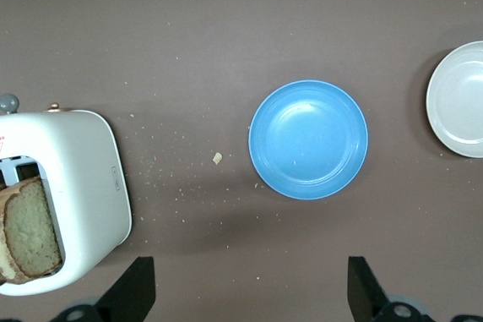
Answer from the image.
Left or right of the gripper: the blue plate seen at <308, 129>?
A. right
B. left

A

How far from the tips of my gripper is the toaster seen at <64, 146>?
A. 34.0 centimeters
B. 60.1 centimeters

A

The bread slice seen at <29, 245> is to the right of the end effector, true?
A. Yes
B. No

B

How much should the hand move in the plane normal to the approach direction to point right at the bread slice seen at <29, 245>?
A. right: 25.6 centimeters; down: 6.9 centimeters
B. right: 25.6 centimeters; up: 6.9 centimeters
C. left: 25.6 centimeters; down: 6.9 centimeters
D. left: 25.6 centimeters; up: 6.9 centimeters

C

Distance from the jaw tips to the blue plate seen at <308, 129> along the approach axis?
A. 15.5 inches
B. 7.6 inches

A

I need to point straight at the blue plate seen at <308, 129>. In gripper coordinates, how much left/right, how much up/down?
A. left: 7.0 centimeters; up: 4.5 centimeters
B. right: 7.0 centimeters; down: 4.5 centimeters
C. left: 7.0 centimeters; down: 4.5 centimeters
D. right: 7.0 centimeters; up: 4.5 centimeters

D

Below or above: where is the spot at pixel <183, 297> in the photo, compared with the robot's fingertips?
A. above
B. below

B

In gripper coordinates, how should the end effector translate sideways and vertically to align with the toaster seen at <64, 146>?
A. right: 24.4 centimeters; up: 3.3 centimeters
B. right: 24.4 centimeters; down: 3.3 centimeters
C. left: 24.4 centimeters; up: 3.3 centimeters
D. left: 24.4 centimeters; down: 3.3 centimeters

C

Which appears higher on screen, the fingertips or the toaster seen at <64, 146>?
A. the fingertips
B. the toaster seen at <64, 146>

B

